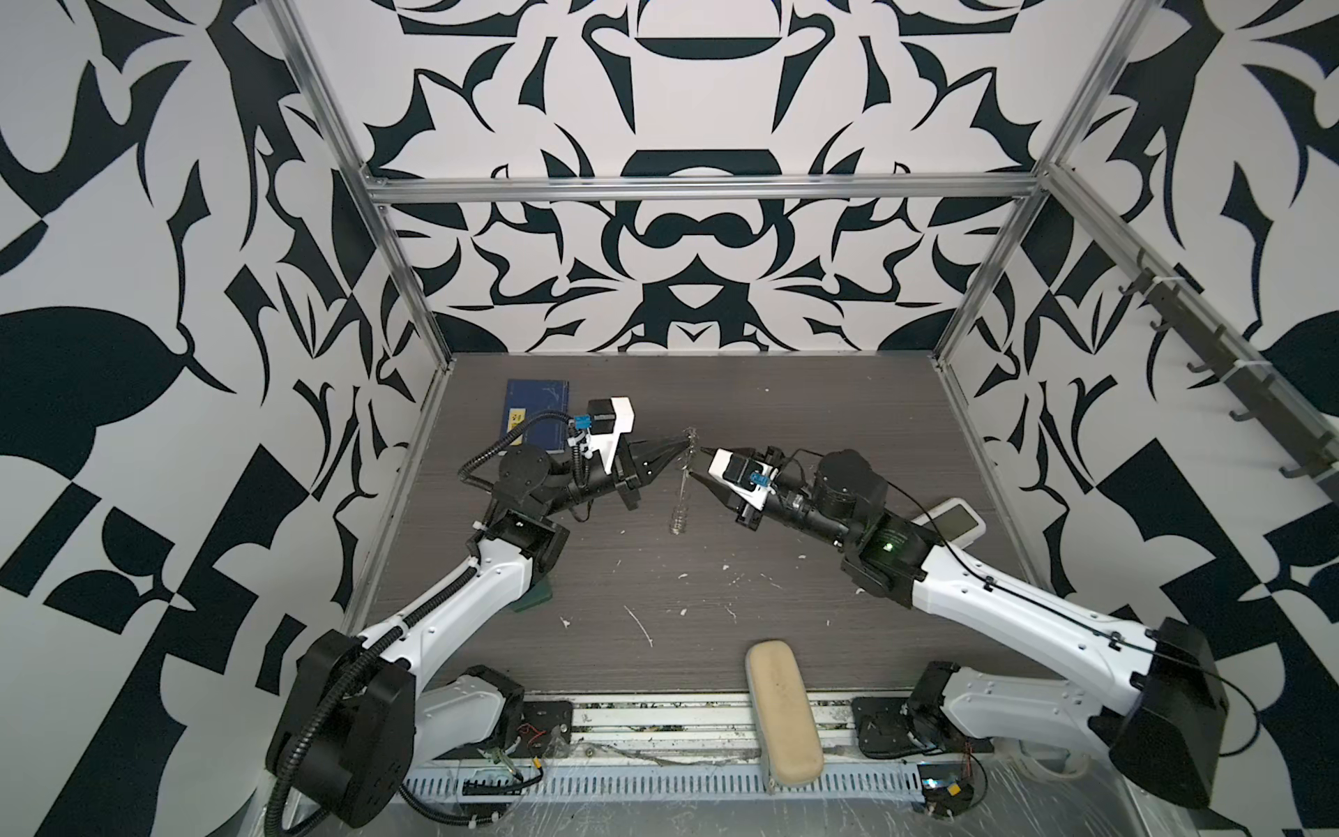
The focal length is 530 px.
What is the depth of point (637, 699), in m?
0.78
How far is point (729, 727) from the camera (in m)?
0.77
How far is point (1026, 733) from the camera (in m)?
0.56
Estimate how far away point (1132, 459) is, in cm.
77.3
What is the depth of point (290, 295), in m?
0.78
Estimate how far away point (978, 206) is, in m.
1.01
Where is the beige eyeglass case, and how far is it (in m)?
(789, 748), 0.710 m
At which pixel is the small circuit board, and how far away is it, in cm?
(946, 789), 71.7 cm
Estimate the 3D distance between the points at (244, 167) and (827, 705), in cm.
110.8
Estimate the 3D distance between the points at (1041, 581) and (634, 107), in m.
1.08
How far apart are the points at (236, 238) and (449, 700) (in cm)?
64.1
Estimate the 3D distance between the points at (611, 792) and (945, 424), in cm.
93.0
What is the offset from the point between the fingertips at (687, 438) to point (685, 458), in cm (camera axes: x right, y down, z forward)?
-0.3, 2.6, 0.3
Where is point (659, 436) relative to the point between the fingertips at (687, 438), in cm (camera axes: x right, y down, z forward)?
-3.5, -0.2, -1.4
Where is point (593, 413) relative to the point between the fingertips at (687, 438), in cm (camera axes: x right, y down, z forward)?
-10.3, -3.2, -9.8
